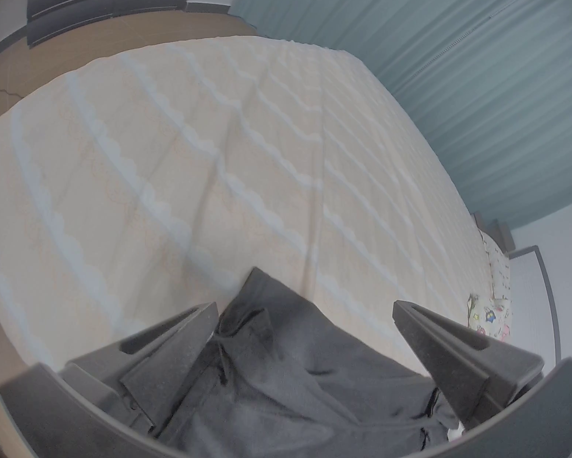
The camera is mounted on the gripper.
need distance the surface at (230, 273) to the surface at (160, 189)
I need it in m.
Around 0.096m.
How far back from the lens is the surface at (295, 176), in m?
It's about 0.238m away.
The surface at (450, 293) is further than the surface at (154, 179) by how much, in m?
The surface at (450, 293) is farther by 0.244m.
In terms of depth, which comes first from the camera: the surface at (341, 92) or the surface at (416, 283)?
I'd say the surface at (416, 283).
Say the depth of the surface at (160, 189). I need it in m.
That's 0.151m.
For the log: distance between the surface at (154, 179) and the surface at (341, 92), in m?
I get 0.494m.
